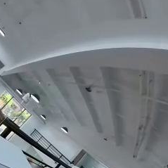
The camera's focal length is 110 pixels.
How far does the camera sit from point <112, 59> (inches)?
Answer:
44.8 inches from the camera.
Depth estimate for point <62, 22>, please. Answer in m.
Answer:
The depth is 2.714 metres.
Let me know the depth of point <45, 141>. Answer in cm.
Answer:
493.5 centimetres from the camera.
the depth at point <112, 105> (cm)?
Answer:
I'd estimate 370.3 centimetres.
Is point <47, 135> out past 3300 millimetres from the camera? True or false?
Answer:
true
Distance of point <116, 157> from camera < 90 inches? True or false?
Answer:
false
